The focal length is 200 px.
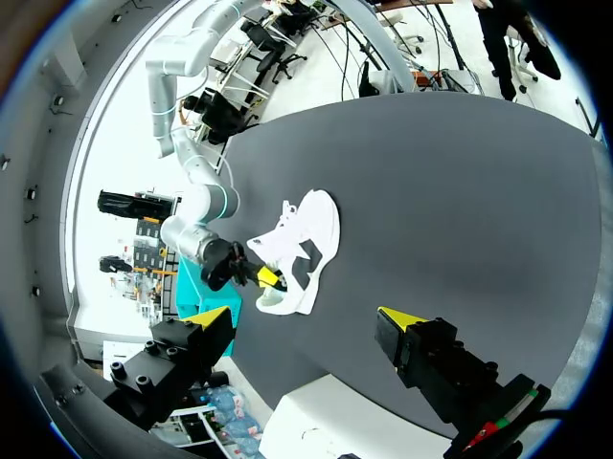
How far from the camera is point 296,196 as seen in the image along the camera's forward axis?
1.809 feet

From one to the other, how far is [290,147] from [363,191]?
33.0 cm

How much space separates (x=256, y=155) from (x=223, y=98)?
6.323 ft

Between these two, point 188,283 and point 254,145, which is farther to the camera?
point 188,283

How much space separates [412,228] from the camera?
32.6cm

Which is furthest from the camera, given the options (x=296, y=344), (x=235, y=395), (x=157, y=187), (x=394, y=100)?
(x=157, y=187)

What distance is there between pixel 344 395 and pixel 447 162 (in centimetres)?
49.3

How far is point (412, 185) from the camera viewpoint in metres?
0.334

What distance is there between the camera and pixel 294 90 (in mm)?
2166

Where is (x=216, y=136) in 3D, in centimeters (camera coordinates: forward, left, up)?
(246.1, 125.7, 141.3)

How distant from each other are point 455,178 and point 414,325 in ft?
1.088

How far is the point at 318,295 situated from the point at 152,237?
9.640 ft

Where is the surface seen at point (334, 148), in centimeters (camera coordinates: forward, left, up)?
(48.2, -7.7, 22.1)

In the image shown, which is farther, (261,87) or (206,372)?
(261,87)

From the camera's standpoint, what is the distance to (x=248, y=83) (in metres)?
2.460

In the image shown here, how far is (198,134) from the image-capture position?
229.0 centimetres

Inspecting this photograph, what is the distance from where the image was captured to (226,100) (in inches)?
78.26

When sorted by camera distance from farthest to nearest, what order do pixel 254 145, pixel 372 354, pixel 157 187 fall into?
pixel 157 187, pixel 254 145, pixel 372 354

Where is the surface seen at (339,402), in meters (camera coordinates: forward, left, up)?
(0.284, -0.067, -0.320)

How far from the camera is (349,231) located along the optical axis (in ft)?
1.372

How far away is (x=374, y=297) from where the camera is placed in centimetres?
35.4

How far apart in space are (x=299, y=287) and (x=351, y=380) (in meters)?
0.239
